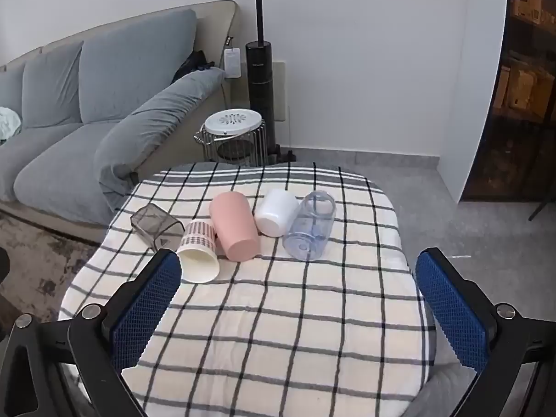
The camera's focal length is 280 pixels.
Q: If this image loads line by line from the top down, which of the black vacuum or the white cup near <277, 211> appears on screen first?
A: the black vacuum
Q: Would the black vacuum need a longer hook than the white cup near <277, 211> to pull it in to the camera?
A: yes
